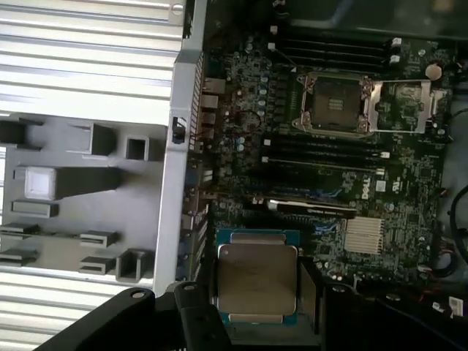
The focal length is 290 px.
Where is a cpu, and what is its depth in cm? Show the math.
Location: (255, 282)
Edges: (255, 230), (255, 322)
Size in pixels = 322 - 230 = 92 px
Real size ≈ 5.0 cm
Distance from the camera = focal length · real size / size in pixels = 290 · 5.0 / 92 = 15.8 cm
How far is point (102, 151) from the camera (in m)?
0.367
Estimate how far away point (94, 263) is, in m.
0.368
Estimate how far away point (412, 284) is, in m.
0.364
